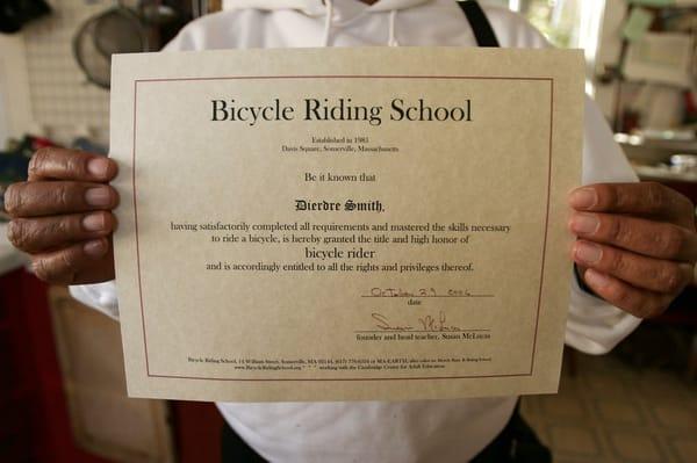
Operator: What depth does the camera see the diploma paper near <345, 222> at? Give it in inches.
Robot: about 12.9 inches
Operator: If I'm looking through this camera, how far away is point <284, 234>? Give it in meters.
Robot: about 0.332 meters
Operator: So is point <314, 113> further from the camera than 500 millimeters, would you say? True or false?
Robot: false
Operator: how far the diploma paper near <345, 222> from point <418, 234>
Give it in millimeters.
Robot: about 45 millimeters
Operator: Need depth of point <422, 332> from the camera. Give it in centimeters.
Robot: about 34.6 centimeters
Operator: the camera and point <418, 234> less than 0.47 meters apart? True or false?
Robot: true
